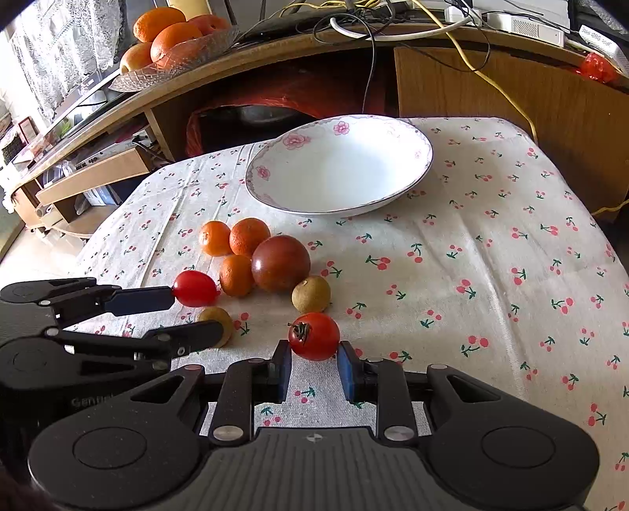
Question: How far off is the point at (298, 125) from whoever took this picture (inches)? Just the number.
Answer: 18.0

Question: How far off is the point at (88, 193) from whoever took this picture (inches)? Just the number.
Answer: 28.5

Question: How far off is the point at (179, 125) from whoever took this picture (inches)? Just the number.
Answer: 17.7

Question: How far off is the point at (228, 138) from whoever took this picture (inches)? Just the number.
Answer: 19.1

